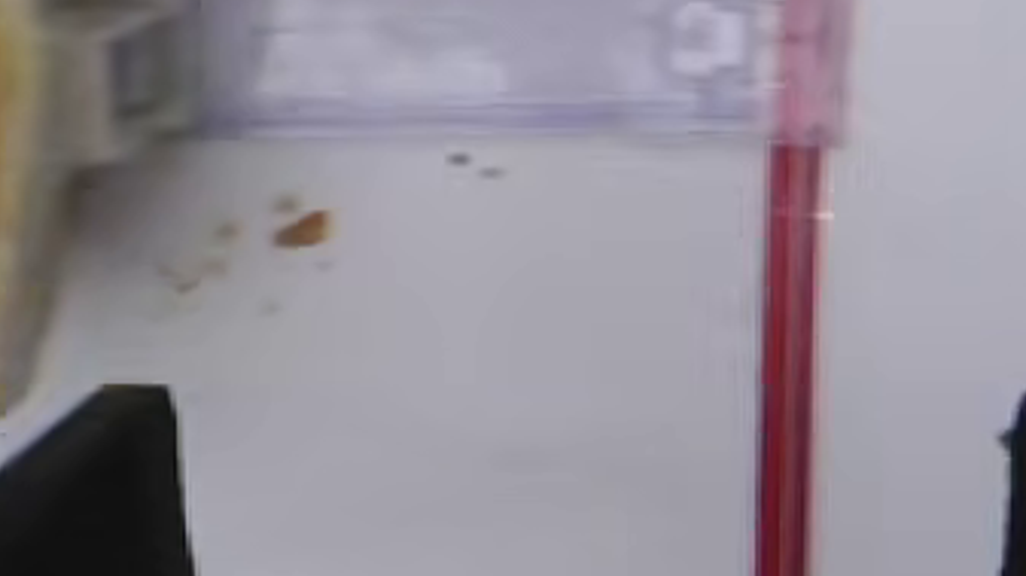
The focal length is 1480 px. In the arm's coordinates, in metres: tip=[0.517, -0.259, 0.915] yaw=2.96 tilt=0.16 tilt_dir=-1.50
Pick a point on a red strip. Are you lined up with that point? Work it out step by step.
Red strip: at (805, 175)
Going straight down, the gripper lands at: (624, 91)
Offset right in the image ≈ 0.033 m
Offset up in the image ≈ -0.015 m
Image right, in the arm's axes = (cos(yaw), sin(yaw)) = (cos(2.96), sin(2.96)) = (-0.984, 0.181)
Image up, in the arm's axes = (-sin(yaw), cos(yaw)) = (-0.181, -0.984)
Move = offset right · image right + offset up · image up = 0.033 · (-0.984, 0.181) + (-0.015) · (-0.181, -0.984) = (-0.030, 0.021) m
New position = tip + move = (0.517, -0.259) + (-0.030, 0.021) = (0.487, -0.238) m
Length of the move = √((-0.030)² + 0.021²) = 0.037 m
Lined up (within 0.02 m)? 0.037 ≥ 0.02, so no
